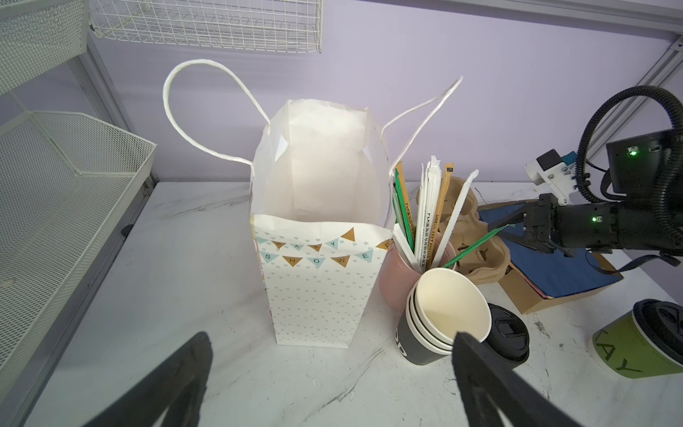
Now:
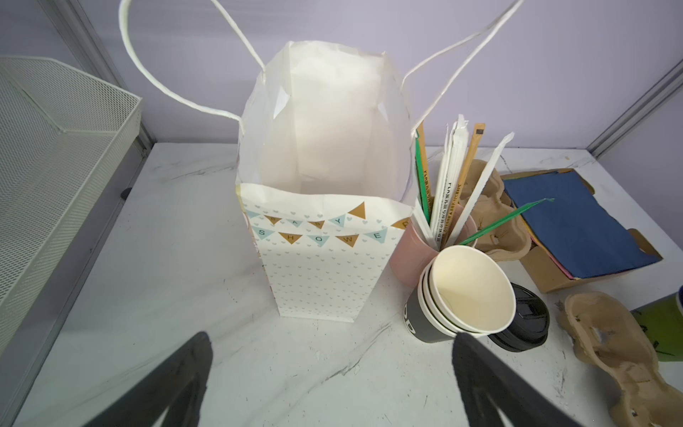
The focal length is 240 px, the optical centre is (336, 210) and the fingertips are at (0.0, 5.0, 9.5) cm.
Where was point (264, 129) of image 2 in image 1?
[268, 170]
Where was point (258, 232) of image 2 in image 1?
[265, 257]
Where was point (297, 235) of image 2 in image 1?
[298, 257]
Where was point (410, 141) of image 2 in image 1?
[389, 178]
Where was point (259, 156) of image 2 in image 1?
[264, 192]
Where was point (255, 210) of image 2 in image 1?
[264, 236]
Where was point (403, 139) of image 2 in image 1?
[384, 177]
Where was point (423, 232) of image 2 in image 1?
[408, 258]
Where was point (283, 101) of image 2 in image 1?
[283, 147]
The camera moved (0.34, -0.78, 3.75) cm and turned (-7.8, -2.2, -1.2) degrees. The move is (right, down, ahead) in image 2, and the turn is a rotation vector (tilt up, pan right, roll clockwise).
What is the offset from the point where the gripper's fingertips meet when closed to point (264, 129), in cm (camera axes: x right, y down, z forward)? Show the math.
Same point in image 1: (268, 170)
Lens distortion: small
Without the rotation = (268, 170) rotated by (7.8, 2.2, 1.2) degrees = (277, 135)
Disparity in x = 277 - 264 = 13 px
Pixels from centre = 277 - 336 = -59 px
Depth = (focal length * move right - pixels from centre * move ahead) / disparity = (240 * 0.34 - (-59) * 3.75) / 13 = (81.6 - (-221.25)) / 13 = 302.85 / 13 = 23.3 cm
Right of the camera ≈ -7.0 cm
Down from the camera ≈ -7.4 cm
Offset = (right, down, depth) - fingertips = (-7.0, -7.4, 23.3) - (0.0, 5.0, 9.5) = (-7.0, -12.4, 13.8) cm
Would closing now pinch that exact spot? no
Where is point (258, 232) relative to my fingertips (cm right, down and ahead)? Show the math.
Same point in image 1: (265, 257)
Lens distortion: small
Without the rotation = (265, 257) rotated by (7.8, 2.2, 1.2) degrees = (275, 222)
Disparity in x = 275 - 258 = 17 px
Pixels from centre = 275 - 336 = -61 px
Depth = (focal length * move right - pixels from centre * move ahead) / disparity = (240 * 0.34 - (-61) * 3.75) / 17 = (81.6 - (-228.75)) / 17 = 310.35 / 17 = 18.3 cm
Right of the camera = (x - centre x) * depth / focal length = (258 - 336) * 18.3 / 240 = -5.9 cm
Down from the camera = (y - centre y) * depth / focal length = (232 - 210) * 18.3 / 240 = 1.7 cm
Offset = (right, down, depth) - fingertips = (-5.9, 1.7, 18.3) - (0.0, 5.0, 9.5) = (-5.9, -3.3, 8.8) cm
Would closing now pinch that exact spot? no
